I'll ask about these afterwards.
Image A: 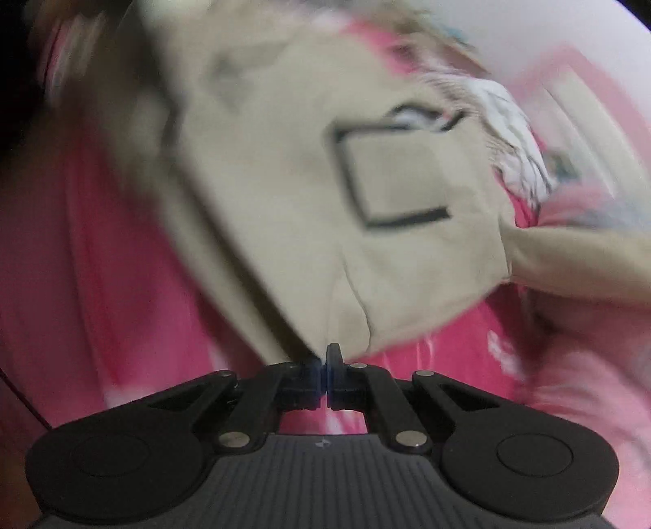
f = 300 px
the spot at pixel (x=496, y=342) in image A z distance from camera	0.288m
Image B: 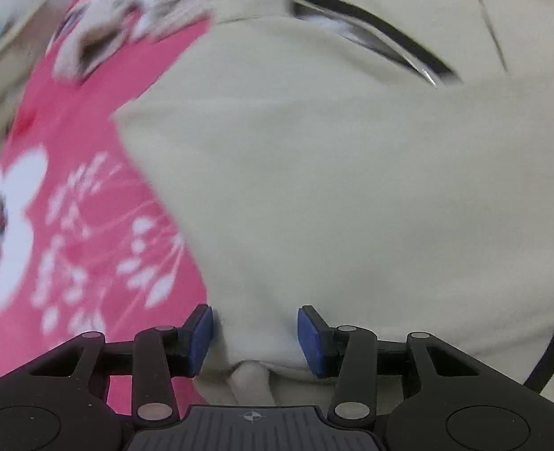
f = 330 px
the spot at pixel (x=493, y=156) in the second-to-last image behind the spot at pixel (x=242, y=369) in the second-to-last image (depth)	0.339m
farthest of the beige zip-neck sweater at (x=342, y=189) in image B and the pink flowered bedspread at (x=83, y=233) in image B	the pink flowered bedspread
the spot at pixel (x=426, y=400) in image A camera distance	0.075m
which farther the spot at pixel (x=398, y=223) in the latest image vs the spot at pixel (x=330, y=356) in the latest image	the spot at pixel (x=398, y=223) in the latest image
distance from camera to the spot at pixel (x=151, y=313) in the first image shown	0.157m
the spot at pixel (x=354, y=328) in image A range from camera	0.186m
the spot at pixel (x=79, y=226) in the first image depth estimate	0.150m
